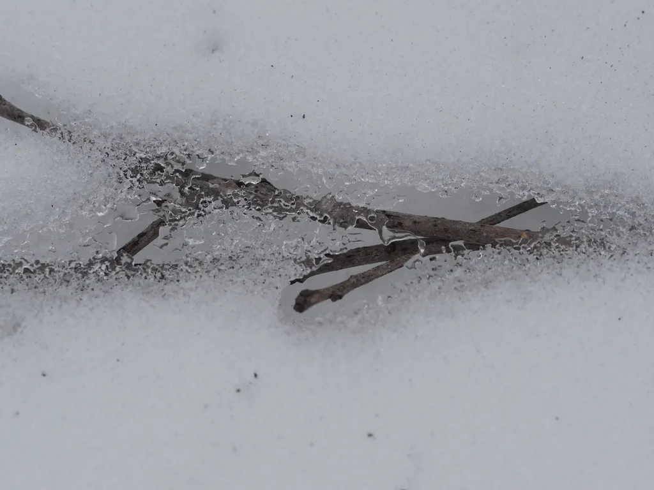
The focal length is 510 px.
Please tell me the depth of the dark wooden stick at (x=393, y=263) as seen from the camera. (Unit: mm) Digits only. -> 200
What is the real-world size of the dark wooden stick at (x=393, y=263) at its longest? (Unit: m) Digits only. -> 0.105
